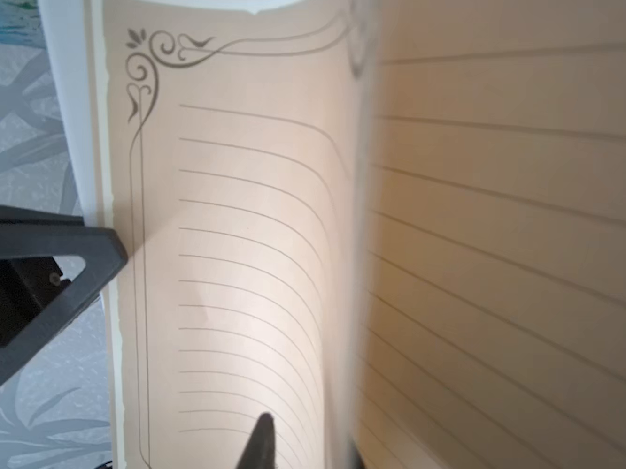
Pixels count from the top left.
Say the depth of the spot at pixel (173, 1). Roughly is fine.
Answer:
approx. 11 cm
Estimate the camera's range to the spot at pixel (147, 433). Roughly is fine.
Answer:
approx. 15 cm
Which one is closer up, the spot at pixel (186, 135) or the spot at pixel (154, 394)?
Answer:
the spot at pixel (186, 135)
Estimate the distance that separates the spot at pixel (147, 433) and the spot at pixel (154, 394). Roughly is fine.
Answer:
approx. 2 cm
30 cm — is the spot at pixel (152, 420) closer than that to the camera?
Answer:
yep
